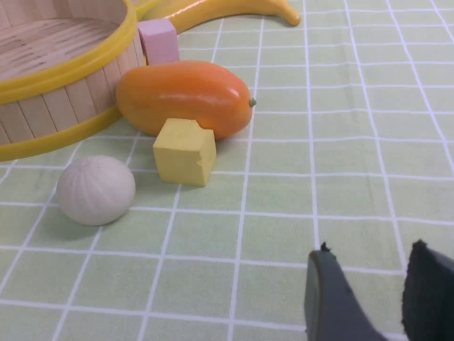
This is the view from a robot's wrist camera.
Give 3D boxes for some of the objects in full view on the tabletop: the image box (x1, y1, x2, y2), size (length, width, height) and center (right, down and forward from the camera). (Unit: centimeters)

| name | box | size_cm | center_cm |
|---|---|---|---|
| white round object | [55, 156, 136, 226] | [4.9, 3.1, 3.8] | [-8.5, 1.8, 27.8] |

